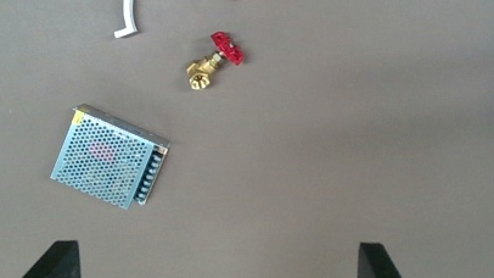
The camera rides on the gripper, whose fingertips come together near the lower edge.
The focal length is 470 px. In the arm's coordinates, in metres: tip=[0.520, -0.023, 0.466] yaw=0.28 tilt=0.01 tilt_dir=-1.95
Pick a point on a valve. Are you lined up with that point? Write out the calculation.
Valve: at (202, 67)
Going straight down, the gripper lands at: (242, 103)
Gap right in the picture ≈ -0.050 m
Gap up in the picture ≈ 0.051 m
Picture right, in the arm's axes = (cos(yaw), sin(yaw)) = (cos(0.28), sin(0.28)) = (0.961, 0.276)
Picture up, in the arm's axes = (-sin(yaw), cos(yaw)) = (-0.276, 0.961)
Move = gap right * picture right + gap up * picture up = -0.050 * (0.961, 0.276) + 0.051 * (-0.276, 0.961) = (-0.062, 0.035) m
New position = tip + move = (0.520, -0.023) + (-0.062, 0.035) = (0.458, 0.012) m
Length of the move = sqrt((-0.062)^2 + 0.035^2) = 0.071 m
Lined up (within 0.02 m)? 0.071 >= 0.02, so no
